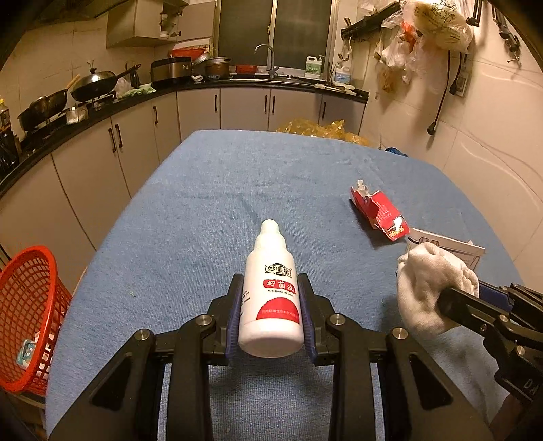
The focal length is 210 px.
**Question:** Okay, the blue cloth at (174, 250) versus the white cloth at (428, 270): which one's closer to the camera? Use a full sentence.
**Answer:** Measured from the camera, the closer of the blue cloth at (174, 250) and the white cloth at (428, 270) is the white cloth.

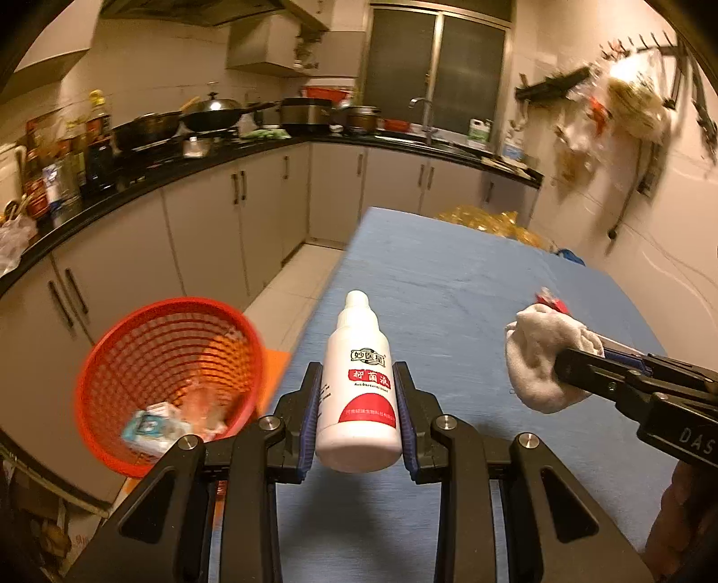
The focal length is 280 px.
**Question:** Okay, the blue cloth at (444, 288) versus the white cloth at (539, 332): which one's closer to the camera? Use a full sentence.
**Answer:** Measured from the camera, the closer of the blue cloth at (444, 288) and the white cloth at (539, 332) is the white cloth.

